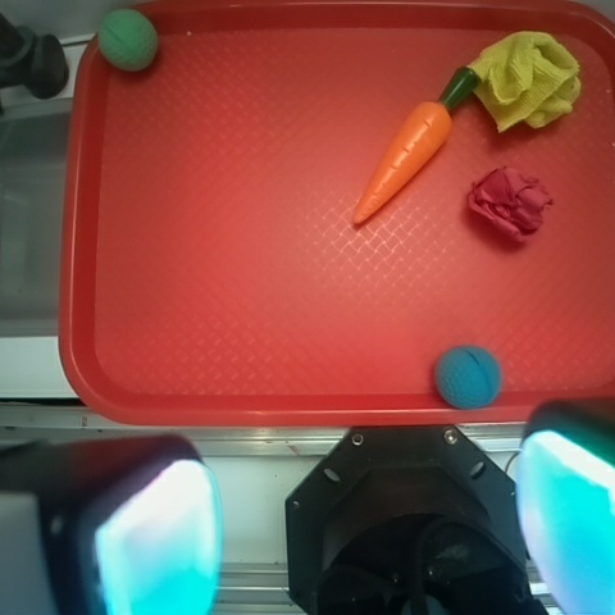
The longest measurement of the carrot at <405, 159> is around 0.13 m.
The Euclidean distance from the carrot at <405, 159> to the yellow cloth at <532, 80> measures 0.09 m.
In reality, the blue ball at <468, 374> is 0.04 m wide.
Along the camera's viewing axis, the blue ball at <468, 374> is 0.26 m out.
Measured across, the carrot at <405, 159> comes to 0.03 m.
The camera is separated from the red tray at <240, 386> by 0.29 m.
